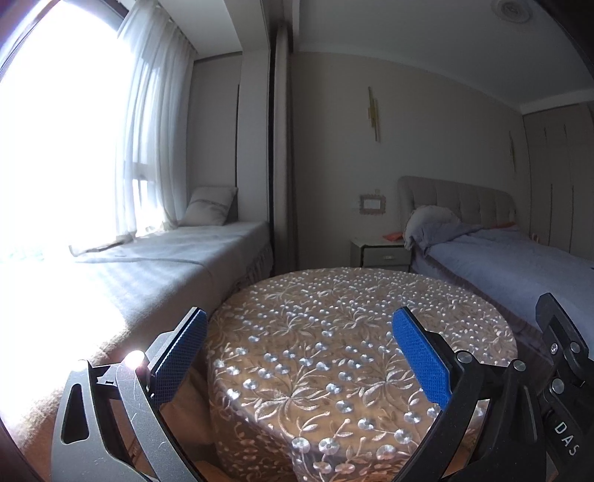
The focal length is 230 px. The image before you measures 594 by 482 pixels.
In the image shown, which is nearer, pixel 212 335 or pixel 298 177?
pixel 212 335

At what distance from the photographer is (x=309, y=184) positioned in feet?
6.730

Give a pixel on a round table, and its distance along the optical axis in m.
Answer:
[334, 333], 0.442 m

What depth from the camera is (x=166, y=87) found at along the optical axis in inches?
44.00

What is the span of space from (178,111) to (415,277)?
6.315ft

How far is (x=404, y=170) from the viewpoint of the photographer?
2020 mm

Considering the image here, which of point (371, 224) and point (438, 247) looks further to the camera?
point (371, 224)

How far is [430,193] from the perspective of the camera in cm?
197.4

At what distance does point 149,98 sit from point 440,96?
2.838 meters

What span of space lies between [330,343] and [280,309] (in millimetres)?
183

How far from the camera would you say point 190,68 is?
1388 mm

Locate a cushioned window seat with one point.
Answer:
(167, 267)

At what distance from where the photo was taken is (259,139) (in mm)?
1589

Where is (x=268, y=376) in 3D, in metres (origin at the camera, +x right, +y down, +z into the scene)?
(-0.047, 0.203, 0.320)

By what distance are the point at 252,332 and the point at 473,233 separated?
207.9cm

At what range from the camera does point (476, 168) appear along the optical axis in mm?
1977

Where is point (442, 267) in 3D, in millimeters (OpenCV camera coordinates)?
(1006, 132, 1364)

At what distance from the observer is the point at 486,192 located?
6.502ft

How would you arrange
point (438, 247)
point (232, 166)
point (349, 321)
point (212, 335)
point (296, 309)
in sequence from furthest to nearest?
1. point (232, 166)
2. point (438, 247)
3. point (296, 309)
4. point (349, 321)
5. point (212, 335)
